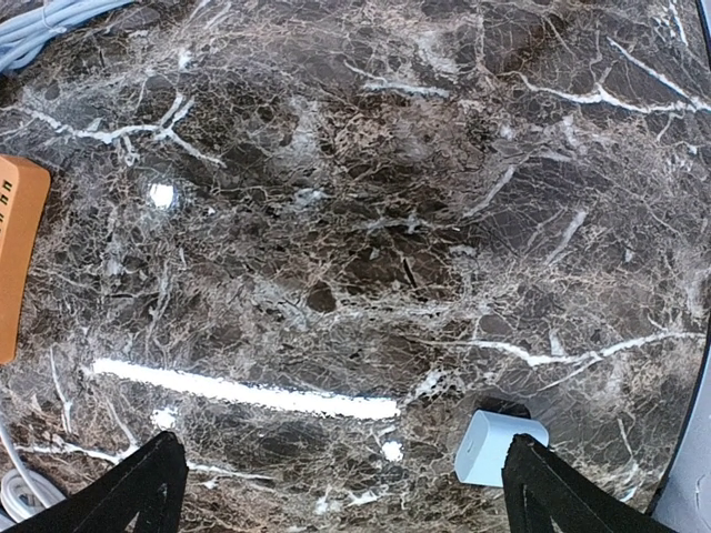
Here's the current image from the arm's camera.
> dist the surface at (x=382, y=398) to the surface at (x=534, y=183), in m?
Roughly 0.15 metres
> Find the distance between the surface at (x=81, y=20) and the camera. (Unit: m)
Roughly 0.18 metres
> distance from camera to the surface at (x=532, y=82), in m?
Roughly 0.19 metres
> Guess how far the surface at (x=259, y=373) is from the lens. (Unit: m)
Roughly 0.21 metres
> So how far away from us is the surface at (x=464, y=471) in this picture, in m?
Roughly 0.19 metres
